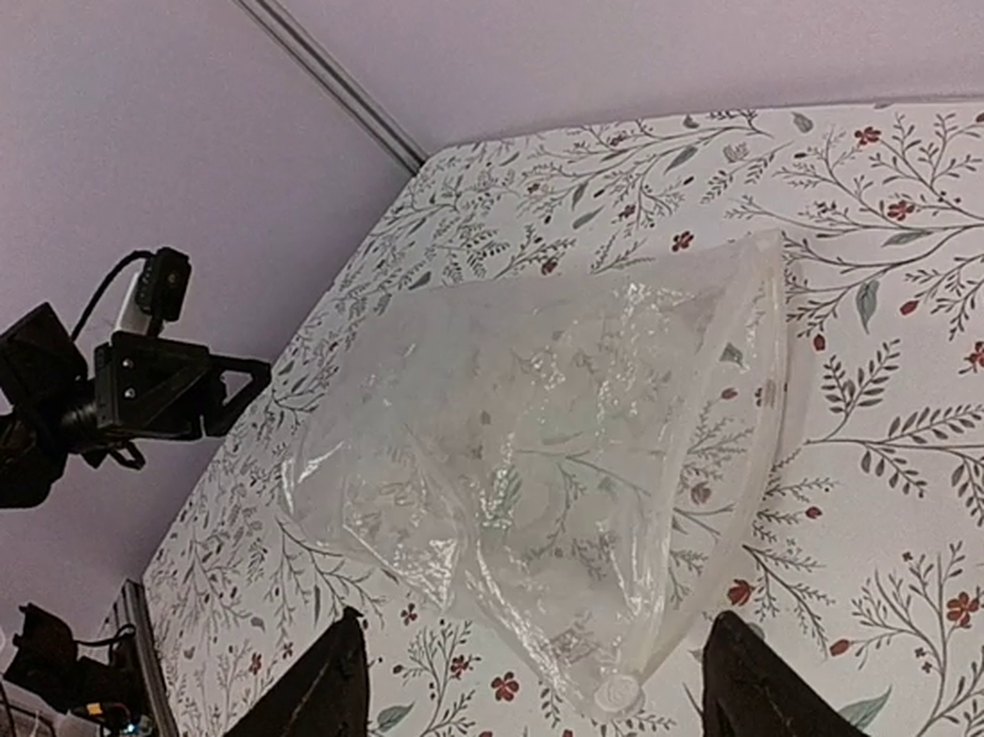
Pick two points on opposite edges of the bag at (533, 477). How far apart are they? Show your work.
Physical size ≈ 25.5 cm
Edge pixels: (455, 603), (673, 256)
Size in pixels = sqrt((673 - 455)^2 + (603 - 256)^2) = 410 px
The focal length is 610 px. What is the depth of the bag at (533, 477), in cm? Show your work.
Depth = focal length * physical size / size in pixels = 610 * 25.5 / 410 = 37.9 cm
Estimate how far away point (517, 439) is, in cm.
37.9
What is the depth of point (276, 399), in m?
0.660
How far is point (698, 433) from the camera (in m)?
0.301
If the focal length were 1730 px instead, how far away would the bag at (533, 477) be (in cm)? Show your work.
Depth = focal length * physical size / size in pixels = 1730 * 25.5 / 410 = 107.6 cm
